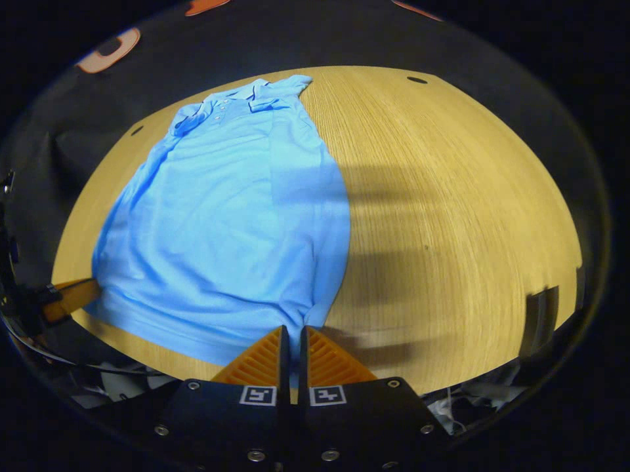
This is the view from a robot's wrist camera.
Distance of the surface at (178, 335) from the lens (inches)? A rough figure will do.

Roughly 5in.

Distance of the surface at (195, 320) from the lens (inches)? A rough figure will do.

Roughly 5in.

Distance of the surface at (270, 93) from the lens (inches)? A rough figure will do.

Roughly 12in.

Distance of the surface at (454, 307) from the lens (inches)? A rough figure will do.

Roughly 5in.

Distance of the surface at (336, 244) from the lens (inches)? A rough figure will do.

Roughly 6in.

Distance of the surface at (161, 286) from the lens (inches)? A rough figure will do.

Roughly 6in.

